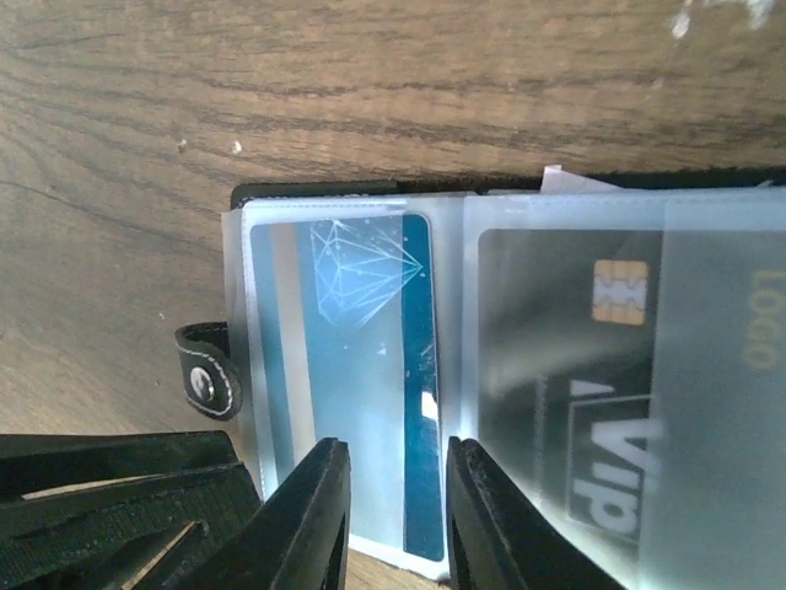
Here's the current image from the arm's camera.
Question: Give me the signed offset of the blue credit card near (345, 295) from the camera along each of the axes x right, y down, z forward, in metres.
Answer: (-0.011, 0.000, 0.117)

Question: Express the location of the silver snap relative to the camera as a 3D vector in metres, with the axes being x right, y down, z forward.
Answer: (-0.051, 0.023, 0.129)

